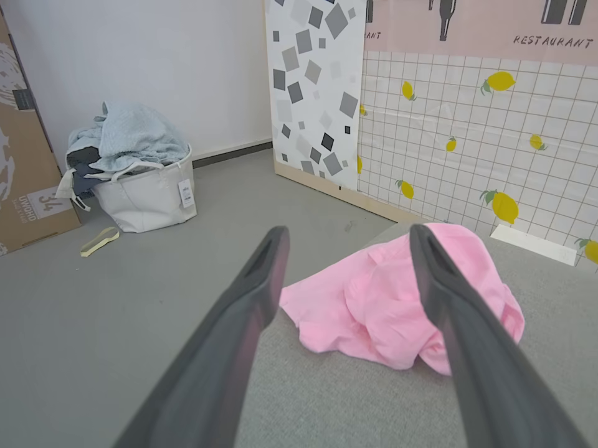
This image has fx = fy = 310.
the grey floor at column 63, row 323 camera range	0.886 m
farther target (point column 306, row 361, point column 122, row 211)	point column 122, row 211
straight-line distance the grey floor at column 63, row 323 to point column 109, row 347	0.191 m
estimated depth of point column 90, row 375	0.742 m
